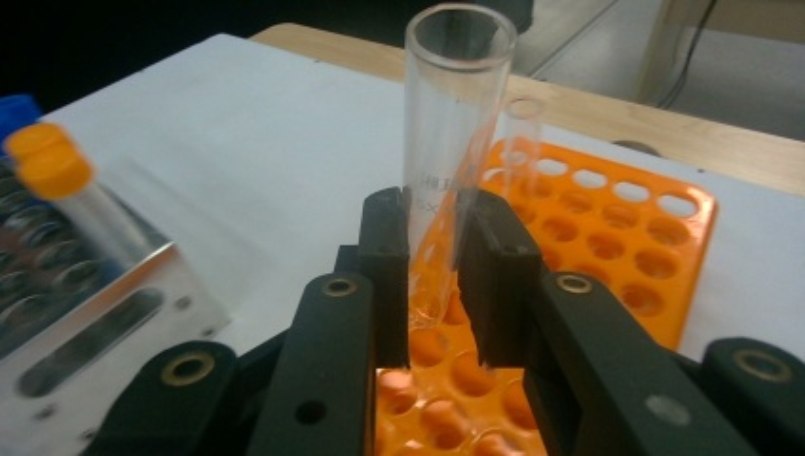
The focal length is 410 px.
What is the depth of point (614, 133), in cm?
36.7
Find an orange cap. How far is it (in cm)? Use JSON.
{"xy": [54, 171], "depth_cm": 15.3}
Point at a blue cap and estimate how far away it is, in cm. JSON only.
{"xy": [21, 113], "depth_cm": 19.6}
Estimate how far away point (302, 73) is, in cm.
46.9
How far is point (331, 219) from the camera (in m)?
0.30
